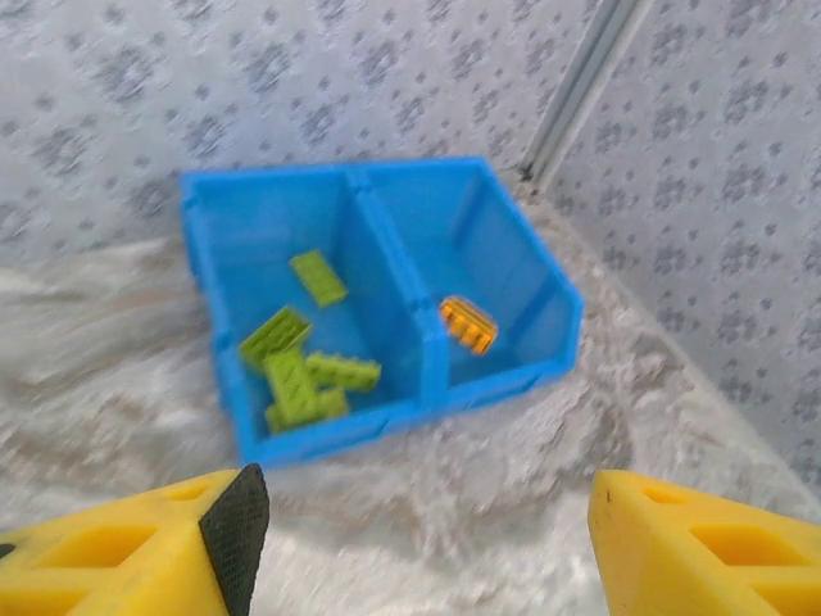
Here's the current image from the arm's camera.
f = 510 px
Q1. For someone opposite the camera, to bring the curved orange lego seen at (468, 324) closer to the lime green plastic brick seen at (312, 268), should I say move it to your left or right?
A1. right

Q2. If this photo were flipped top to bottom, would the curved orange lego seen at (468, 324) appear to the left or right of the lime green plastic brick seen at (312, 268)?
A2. right

